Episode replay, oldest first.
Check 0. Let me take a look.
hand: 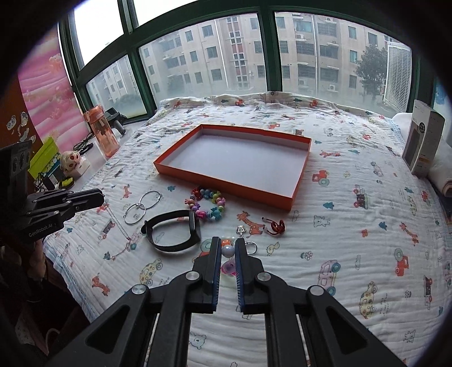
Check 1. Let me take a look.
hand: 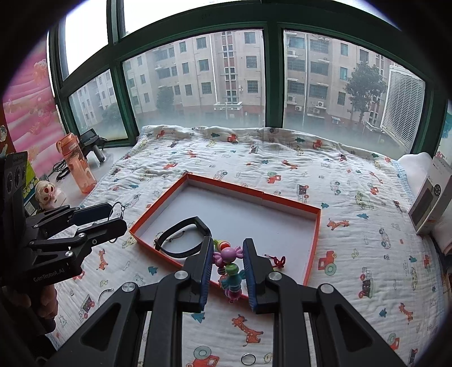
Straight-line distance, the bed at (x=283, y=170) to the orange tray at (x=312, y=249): 0.240 metres.
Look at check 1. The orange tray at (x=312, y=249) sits 0.240 metres from the camera.
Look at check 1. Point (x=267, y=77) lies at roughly 0.410 metres from the camera.
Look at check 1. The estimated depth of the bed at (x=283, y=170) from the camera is 0.427 metres.
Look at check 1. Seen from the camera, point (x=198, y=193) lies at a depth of 0.386 metres.
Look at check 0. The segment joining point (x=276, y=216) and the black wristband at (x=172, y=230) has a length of 0.161 metres.
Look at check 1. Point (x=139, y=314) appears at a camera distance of 0.060 metres.
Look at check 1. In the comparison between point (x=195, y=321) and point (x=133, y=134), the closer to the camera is point (x=195, y=321).
